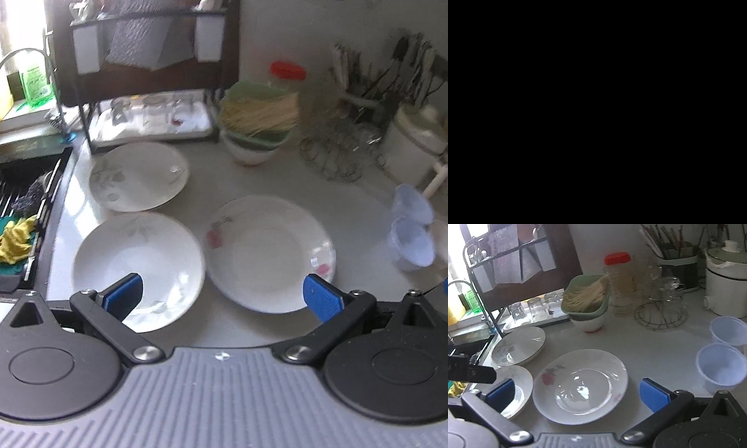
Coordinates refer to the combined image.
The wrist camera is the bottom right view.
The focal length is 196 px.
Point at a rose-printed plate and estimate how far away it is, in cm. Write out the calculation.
Location: (580, 385)
Opposite edges: (533, 400), (627, 374)
Span in pixels = sqrt((627 - 533)^2 + (400 - 374)^2) = 98 px
True span ≈ 20.0 cm
Depth = focal length * true span / span in pixels = 196 * 20.0 / 98 = 40.0 cm
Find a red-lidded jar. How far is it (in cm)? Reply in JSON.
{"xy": [617, 276], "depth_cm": 58.8}
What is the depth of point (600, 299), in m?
0.49
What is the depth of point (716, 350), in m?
0.35
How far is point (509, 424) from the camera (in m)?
0.06
